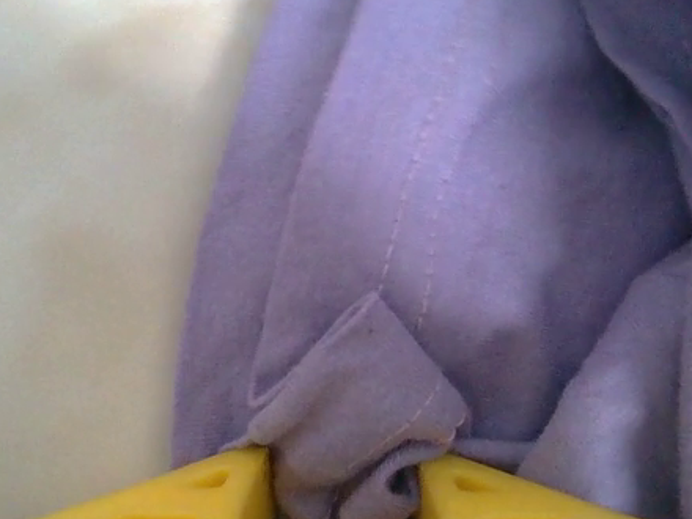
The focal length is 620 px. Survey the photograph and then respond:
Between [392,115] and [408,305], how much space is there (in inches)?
1.15

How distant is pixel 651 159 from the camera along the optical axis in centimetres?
10.1

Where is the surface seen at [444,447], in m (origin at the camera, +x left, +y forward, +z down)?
(-0.014, 0.087, 0.026)

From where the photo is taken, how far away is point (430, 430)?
0.275 feet

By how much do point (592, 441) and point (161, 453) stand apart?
0.200 ft

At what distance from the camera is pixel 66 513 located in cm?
7.1

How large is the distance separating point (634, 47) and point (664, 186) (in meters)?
0.02

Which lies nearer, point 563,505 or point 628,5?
point 563,505

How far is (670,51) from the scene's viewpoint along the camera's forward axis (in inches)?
3.85

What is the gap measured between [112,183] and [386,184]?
0.04 meters

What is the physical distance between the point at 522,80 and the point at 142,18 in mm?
60

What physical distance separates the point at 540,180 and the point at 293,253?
42mm

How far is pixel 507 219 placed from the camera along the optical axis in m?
0.10

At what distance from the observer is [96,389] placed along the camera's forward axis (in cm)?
8.9

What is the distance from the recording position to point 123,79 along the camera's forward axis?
0.292ft

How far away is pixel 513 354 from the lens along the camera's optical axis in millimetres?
95

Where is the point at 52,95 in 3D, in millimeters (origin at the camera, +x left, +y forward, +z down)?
(41, 86, -23)

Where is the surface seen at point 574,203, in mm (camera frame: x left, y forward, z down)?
(-37, 101, -9)

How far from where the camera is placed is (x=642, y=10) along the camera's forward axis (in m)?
0.10
